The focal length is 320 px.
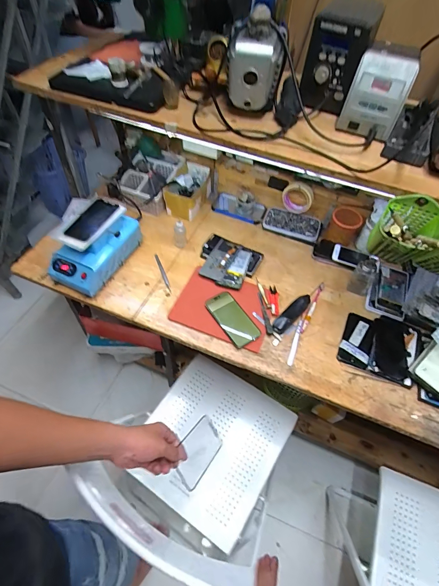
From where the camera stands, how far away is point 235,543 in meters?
0.797

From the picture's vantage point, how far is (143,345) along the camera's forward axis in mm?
1171

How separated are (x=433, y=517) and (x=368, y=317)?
53.4 centimetres

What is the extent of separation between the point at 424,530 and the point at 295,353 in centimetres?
56.0

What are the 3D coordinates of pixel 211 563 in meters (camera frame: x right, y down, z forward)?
(-0.014, 0.479, 0.575)

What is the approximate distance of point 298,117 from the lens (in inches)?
24.95

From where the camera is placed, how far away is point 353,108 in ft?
1.948

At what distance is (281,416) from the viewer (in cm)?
97.4

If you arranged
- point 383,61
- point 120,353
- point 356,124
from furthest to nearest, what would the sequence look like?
point 120,353, point 356,124, point 383,61

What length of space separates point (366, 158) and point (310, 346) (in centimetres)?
43.4

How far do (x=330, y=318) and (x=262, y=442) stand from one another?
0.413 meters

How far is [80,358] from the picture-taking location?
1.559 metres

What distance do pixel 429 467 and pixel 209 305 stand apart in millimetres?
969

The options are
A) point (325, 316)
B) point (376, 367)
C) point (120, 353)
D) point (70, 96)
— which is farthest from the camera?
point (120, 353)

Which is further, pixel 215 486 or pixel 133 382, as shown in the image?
pixel 133 382

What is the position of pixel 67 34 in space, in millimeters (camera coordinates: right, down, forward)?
(-729, -1235, 1555)

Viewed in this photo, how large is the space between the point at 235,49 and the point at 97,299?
641 mm

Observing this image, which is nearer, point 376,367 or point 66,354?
point 376,367

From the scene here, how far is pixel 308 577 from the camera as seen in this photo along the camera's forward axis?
1073 mm

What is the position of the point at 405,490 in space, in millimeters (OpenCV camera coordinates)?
(499, 529, 868)

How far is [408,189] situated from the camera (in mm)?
555

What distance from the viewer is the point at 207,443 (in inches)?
26.13

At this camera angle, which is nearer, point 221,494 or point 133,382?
point 221,494
